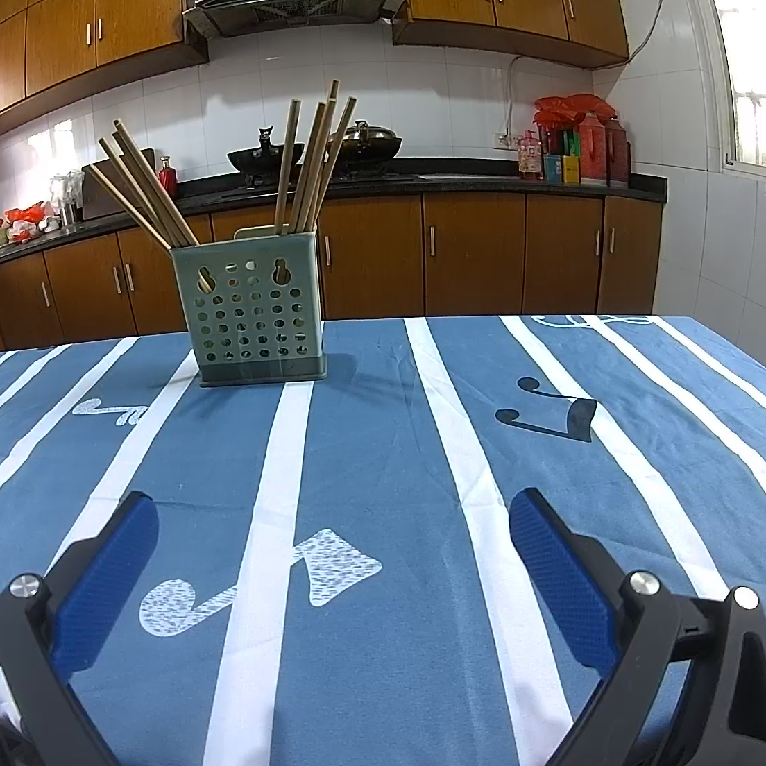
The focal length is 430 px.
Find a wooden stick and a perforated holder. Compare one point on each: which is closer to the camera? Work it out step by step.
Wooden stick: pixel (334, 146), depth ~ 30.5 cm
Perforated holder: pixel (250, 295), depth ~ 37.9 cm
Compare the depths: 30.5 < 37.9
Answer: wooden stick
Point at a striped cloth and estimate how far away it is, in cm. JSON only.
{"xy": [334, 634], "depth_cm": 18.1}
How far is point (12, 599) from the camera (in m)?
0.058
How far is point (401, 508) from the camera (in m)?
0.258
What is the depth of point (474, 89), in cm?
168.1
